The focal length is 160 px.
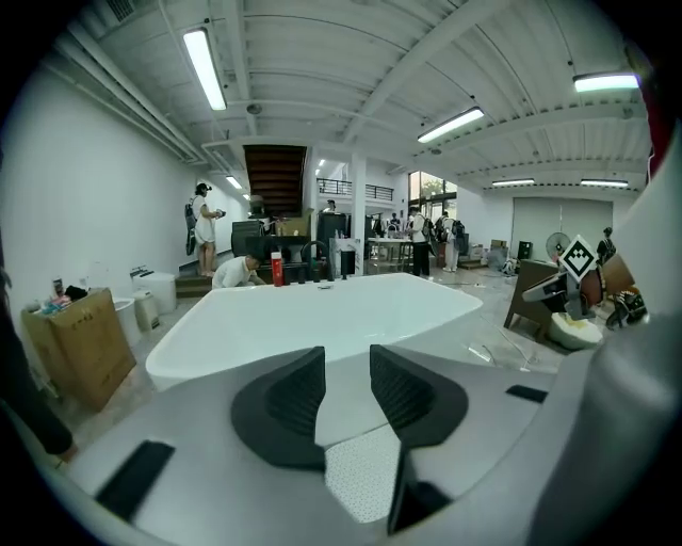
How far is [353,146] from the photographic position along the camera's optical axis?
270.8cm

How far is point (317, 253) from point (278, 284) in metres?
2.238

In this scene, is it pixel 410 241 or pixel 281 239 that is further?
pixel 410 241

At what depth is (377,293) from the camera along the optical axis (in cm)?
107.7

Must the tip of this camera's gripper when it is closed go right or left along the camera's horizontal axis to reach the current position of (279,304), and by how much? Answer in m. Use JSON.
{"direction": "left", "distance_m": 0.365}

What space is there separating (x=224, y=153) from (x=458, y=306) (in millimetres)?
4367

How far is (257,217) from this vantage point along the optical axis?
3.262 meters

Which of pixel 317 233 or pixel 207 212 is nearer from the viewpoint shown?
pixel 207 212

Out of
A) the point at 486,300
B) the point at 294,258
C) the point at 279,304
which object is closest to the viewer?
the point at 279,304

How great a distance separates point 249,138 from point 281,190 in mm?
1642

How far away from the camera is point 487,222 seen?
4.371 metres

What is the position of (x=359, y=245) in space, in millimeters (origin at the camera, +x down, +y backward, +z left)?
(-423, -2748, -287)

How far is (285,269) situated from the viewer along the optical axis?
8.516 ft

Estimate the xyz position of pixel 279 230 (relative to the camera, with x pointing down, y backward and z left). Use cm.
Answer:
(-67.5, -261.1, 108.2)

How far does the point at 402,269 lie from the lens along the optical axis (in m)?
3.616

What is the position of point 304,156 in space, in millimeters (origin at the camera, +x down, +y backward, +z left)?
(-2387, -2912, 810)

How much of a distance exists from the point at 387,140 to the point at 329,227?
217.4 cm

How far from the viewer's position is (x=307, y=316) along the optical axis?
90.9 cm

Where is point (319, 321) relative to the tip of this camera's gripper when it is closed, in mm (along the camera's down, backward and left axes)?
(258, -834, 152)

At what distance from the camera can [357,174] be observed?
113.43 inches

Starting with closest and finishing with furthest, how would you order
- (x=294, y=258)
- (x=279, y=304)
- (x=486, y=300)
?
(x=279, y=304) < (x=486, y=300) < (x=294, y=258)

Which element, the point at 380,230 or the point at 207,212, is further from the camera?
the point at 380,230

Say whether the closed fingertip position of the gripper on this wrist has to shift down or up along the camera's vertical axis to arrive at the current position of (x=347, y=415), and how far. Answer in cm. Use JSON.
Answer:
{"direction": "down", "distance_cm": 54.8}

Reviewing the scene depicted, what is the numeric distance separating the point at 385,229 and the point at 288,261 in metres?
2.488

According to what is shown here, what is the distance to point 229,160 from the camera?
107.87 inches

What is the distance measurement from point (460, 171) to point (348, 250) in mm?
4037

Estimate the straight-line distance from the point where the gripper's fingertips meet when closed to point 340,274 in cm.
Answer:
264.3
